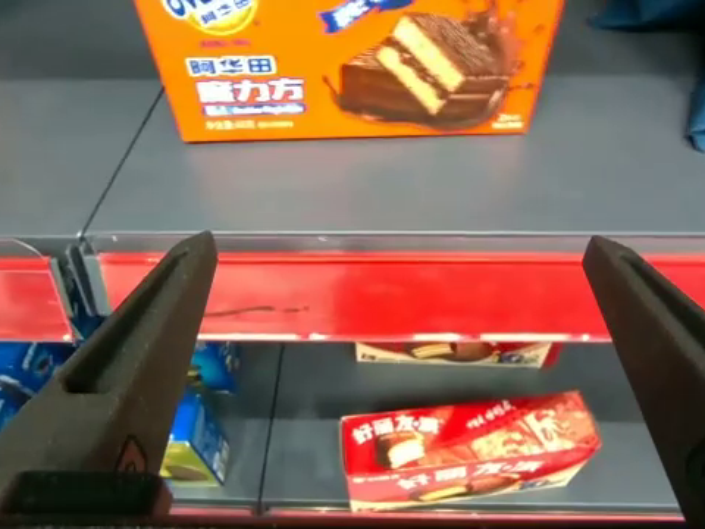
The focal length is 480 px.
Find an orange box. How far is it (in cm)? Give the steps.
Position in the image: (304, 68)
Edge pixels: (160, 71), (542, 71)
Span in the image = 542 - 160 = 382 px
True span ≈ 17.4 cm
Depth = focal length * true span / span in the image = 480 * 17.4 / 382 = 21.9 cm
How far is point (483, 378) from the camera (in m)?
0.589
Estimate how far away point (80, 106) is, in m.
0.266
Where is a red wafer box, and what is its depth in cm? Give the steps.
Position in the image: (464, 450)
Edge pixels: (343, 465), (597, 437)
Span in the image = sqrt((597 - 343)^2 + (465 - 437)^2) = 256 px
True span ≈ 23.8 cm
Depth = focal length * true span / span in the image = 480 * 23.8 / 256 = 44.6 cm
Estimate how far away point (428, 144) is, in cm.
24.0
